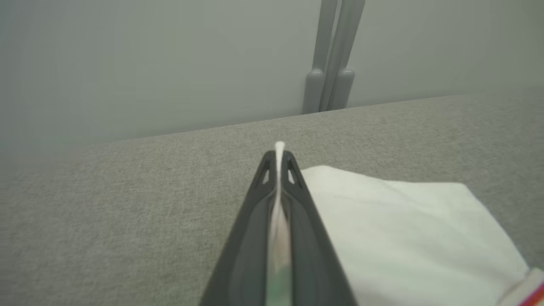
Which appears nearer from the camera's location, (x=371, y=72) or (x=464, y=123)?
(x=464, y=123)

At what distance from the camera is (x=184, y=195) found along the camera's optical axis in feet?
0.42

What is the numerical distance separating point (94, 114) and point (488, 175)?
0.62 m

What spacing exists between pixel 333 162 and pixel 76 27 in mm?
439

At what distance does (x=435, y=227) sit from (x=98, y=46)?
0.50m

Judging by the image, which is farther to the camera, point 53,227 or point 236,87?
point 236,87

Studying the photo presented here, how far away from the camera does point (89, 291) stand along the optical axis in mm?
93

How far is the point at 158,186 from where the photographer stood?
0.13 metres

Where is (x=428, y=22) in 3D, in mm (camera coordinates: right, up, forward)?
(300, 238, 384)

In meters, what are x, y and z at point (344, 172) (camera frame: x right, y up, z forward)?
(0.048, -0.017, 0.137)

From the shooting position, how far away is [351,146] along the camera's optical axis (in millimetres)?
160

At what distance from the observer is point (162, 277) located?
0.10 metres

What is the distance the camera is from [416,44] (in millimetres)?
417

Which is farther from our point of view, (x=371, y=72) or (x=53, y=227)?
(x=371, y=72)

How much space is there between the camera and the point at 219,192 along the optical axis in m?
0.13

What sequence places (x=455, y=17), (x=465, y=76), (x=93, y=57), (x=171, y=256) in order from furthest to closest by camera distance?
(x=465, y=76)
(x=455, y=17)
(x=93, y=57)
(x=171, y=256)

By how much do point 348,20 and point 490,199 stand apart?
14.18 inches

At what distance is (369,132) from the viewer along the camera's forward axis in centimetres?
17.2

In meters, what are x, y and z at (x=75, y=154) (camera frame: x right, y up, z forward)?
(-0.153, -0.007, 0.156)

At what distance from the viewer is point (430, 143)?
162mm

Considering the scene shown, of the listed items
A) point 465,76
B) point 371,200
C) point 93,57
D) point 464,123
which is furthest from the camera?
point 465,76

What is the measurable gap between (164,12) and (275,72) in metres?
0.22
